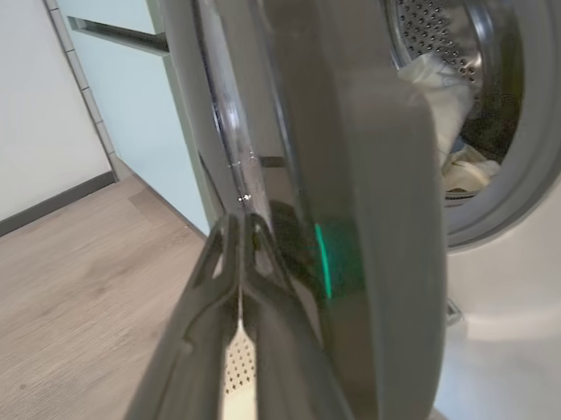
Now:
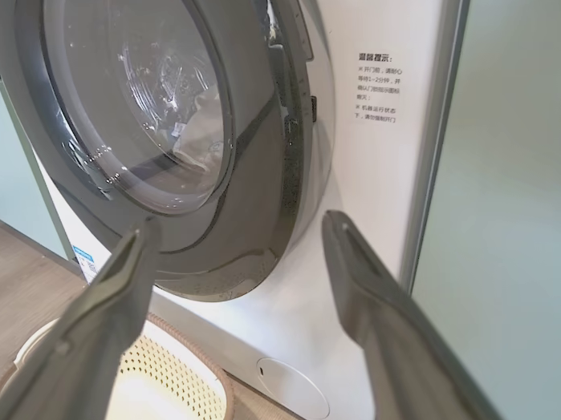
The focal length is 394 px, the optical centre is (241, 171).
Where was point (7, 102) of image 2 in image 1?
[171, 75]
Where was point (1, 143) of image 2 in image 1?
[159, 118]
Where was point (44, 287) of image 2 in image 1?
[186, 260]
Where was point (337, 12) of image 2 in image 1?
out of view
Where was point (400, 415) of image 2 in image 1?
on the gripper
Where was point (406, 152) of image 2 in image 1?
out of view
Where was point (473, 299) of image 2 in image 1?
out of view
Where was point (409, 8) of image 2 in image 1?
out of view
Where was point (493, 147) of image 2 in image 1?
out of view
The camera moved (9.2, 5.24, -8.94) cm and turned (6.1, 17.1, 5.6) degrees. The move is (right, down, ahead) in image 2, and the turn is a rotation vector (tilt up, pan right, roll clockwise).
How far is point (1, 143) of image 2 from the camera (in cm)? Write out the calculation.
In image 1: (159, 118)
Lens distortion: small
With the camera's turn undone = (159, 118) rotated by (-6.1, -17.1, -5.6) degrees = (22, 172)
Parallax in y = 172 - 143 = 29 px
Pixels from centre = 172 - 171 = 1 px
Depth = (focal length · move down - pixels from centre · move ahead) / parallax = (394 · 5.24 - 1 · (-8.94)) / 29 = (2064.56 - (-8.94)) / 29 = 2073.5 / 29 = 71.5 cm
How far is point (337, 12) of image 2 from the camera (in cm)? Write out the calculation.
In image 1: out of view, so can't triangulate
Depth ≈ 25.3 cm
